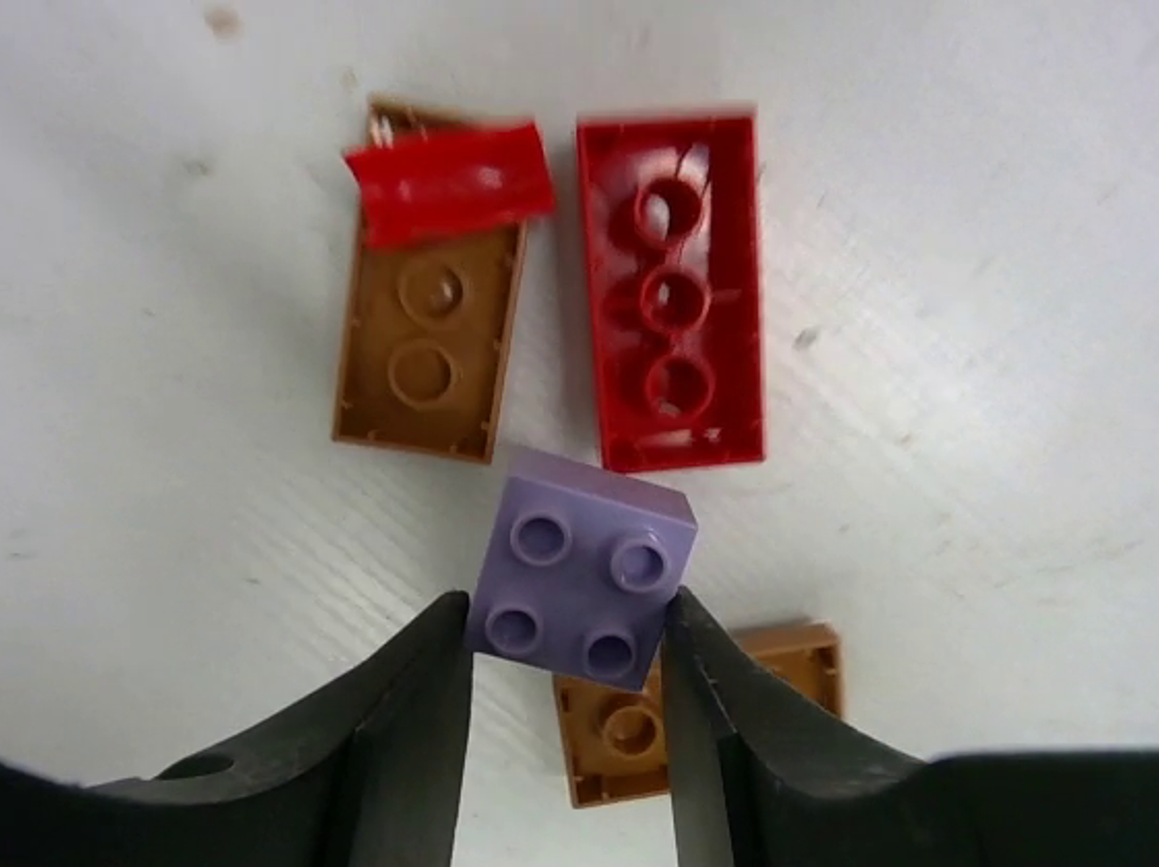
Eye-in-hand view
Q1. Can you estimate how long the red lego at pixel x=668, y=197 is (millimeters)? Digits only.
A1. 62

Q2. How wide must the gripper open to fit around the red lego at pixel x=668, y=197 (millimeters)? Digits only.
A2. 31

